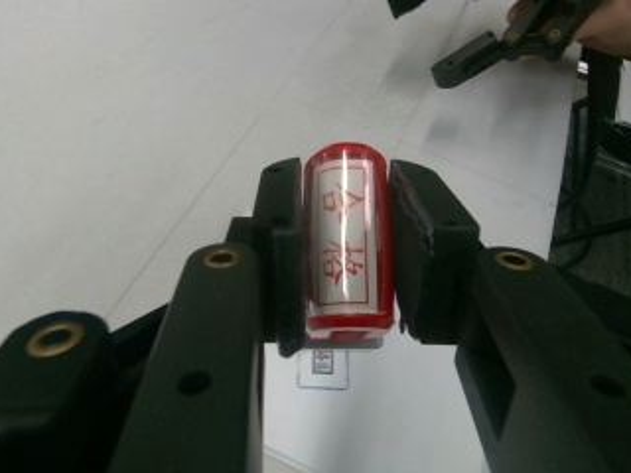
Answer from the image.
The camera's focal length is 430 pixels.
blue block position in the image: Not in this picture
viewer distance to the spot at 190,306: 6.7 cm
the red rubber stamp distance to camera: 9.8 cm
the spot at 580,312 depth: 6.6 cm
